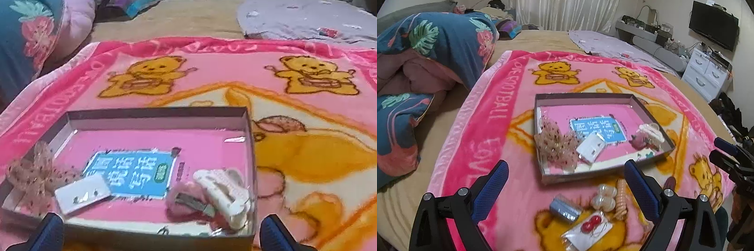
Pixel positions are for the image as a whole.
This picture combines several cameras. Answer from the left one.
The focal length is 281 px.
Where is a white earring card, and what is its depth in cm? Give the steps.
Pixel: (83, 194)
Edge pixels: (57, 204), (106, 183)
Size in the image = √((106 − 57)² + (204 − 183)²) = 53 px
True size ≈ 6.6 cm
Distance = focal length × true size ÷ size in the image = 281 × 6.6 ÷ 53 = 35.0 cm
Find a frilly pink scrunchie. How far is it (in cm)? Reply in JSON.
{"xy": [37, 173], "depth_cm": 35.2}
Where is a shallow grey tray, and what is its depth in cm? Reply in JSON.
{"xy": [119, 240], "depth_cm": 25.4}
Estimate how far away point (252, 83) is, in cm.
52.9
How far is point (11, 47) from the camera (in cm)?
56.0
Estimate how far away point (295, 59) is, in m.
0.604
